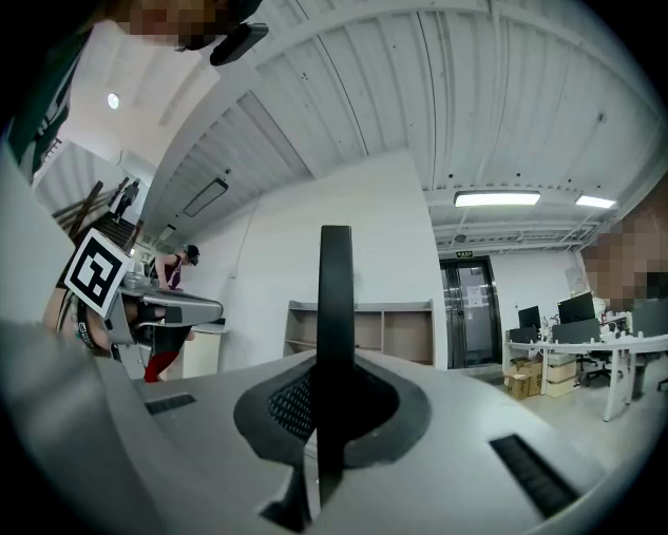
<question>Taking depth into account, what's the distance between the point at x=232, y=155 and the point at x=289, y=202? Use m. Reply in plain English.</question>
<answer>That's roughly 0.96 m.</answer>
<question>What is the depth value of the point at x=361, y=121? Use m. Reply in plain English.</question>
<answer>Maybe 1.20 m.</answer>
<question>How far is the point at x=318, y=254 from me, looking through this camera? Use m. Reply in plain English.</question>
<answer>The camera is 1.26 m from the point at x=318, y=254.</answer>
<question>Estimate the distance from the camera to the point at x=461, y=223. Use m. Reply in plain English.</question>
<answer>Approximately 2.02 m.</answer>
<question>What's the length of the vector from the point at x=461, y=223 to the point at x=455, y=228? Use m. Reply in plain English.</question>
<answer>Approximately 0.16 m.</answer>
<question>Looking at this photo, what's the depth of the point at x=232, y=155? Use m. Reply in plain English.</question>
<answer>Maybe 1.50 m.</answer>
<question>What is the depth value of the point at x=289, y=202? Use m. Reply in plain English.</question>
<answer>1.69 m from the camera.</answer>
